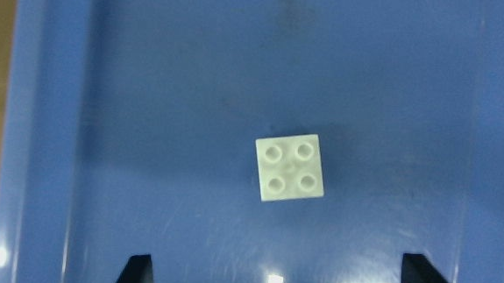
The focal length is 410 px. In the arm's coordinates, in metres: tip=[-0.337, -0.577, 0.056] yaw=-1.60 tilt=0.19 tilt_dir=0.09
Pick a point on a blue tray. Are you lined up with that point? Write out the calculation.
Blue tray: at (188, 31)
Spot straight below the gripper: (273, 226)
Error right in the picture ≈ -0.044 m
Error up in the picture ≈ 0.110 m
Picture right, in the arm's axes = (cos(yaw), sin(yaw)) = (cos(-1.60), sin(-1.60)) = (-0.029, -1.000)
Picture up, in the arm's axes = (-sin(yaw), cos(yaw)) = (1.000, -0.029)
Move = error right × picture right + error up × picture up = -0.044 × (-0.029, -1.000) + 0.110 × (1.000, -0.029) = (0.111, 0.041) m
New position = tip + move = (-0.337, -0.577) + (0.111, 0.041) = (-0.226, -0.536) m
Distance to move = √(0.111² + 0.041²) = 0.118 m
Lined up (within 0.02 m)? 0.118 ≥ 0.02, so no
